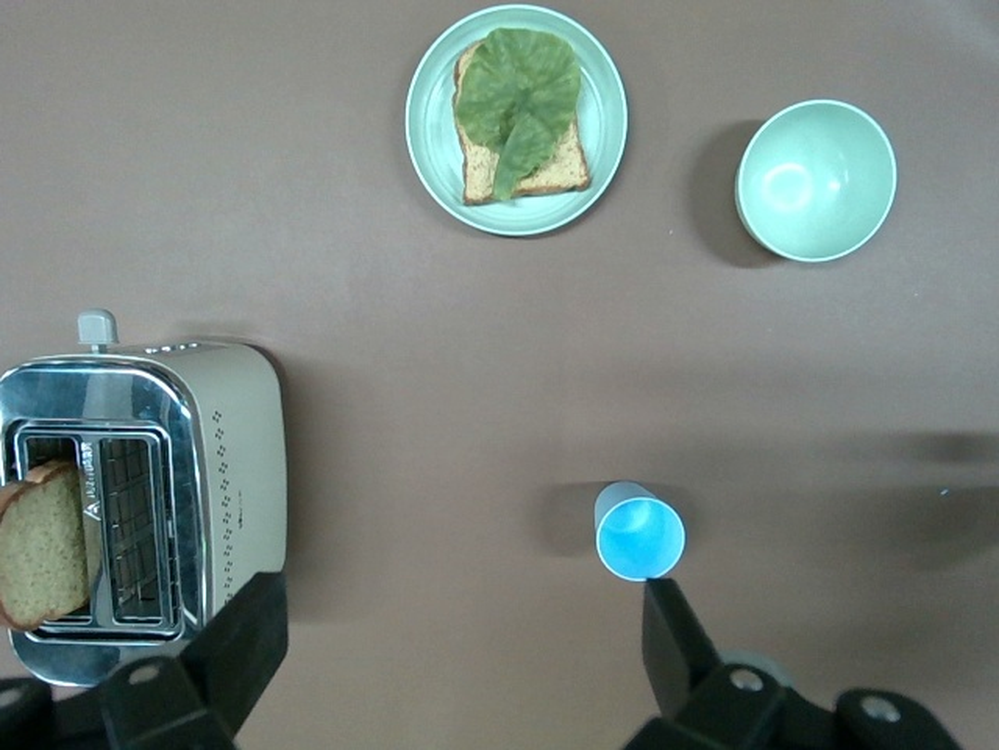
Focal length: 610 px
Work out the vector from the gripper's fingertips to the light-blue cup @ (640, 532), giving x, y, z in millimetres along the camera axes x right, y down, z forward. -> [141, 82, 414]
Give the vector from the gripper fingertips to the toaster in millimetres, in the camera frame with x right, y down, z forward. -> [-223, -29, 259]
